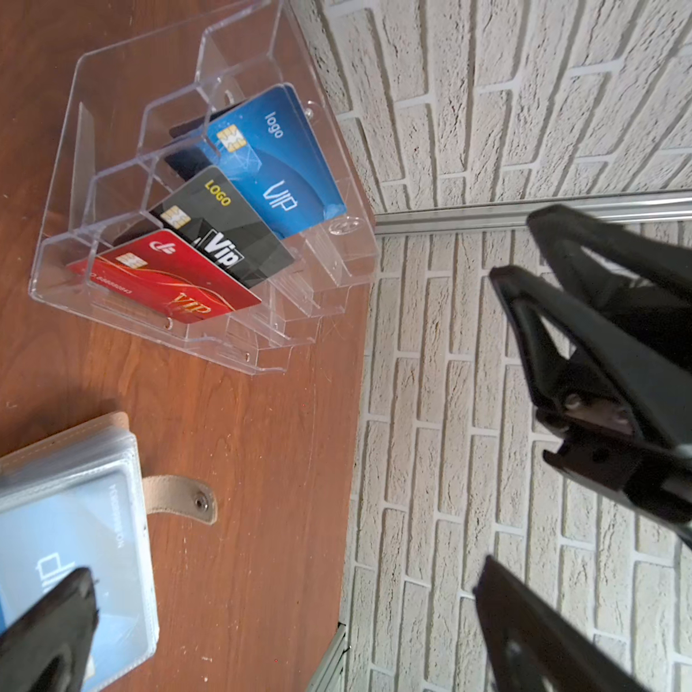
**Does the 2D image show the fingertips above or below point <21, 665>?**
above

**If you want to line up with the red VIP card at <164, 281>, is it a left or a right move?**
left

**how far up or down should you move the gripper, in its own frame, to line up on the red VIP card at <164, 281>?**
up: 3.3cm

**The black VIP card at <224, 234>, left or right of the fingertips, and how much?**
left: 3.0cm

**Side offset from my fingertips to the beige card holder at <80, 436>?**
left: 9.6cm

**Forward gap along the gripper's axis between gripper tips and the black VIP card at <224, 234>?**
12.1cm

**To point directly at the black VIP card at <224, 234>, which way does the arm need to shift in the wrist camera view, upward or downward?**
up

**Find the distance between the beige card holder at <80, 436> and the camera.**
17.8cm

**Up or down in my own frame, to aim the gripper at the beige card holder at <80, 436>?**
down

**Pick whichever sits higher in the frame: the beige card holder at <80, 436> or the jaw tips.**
the beige card holder at <80, 436>

